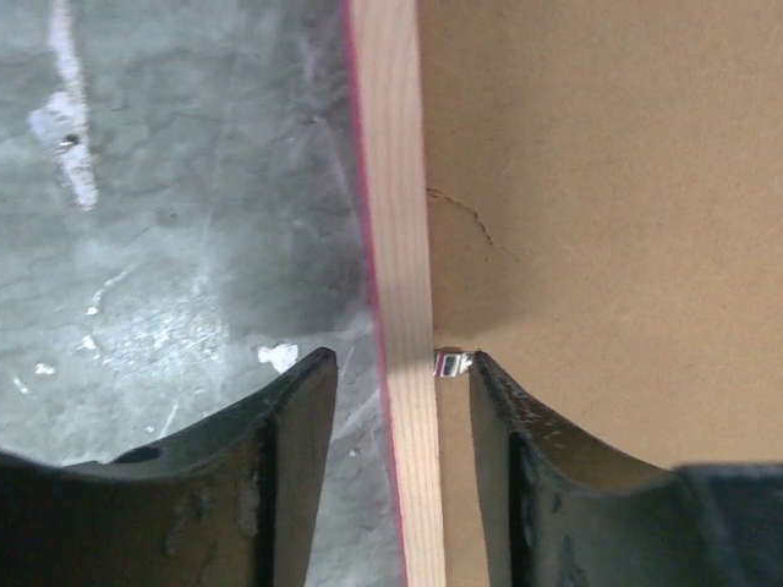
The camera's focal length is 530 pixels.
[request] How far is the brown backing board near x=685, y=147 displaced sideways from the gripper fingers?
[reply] 82 millimeters to the right
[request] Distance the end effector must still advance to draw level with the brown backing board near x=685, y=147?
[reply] 51 millimeters
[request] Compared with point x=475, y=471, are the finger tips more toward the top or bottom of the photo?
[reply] top
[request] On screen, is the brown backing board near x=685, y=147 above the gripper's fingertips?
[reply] yes
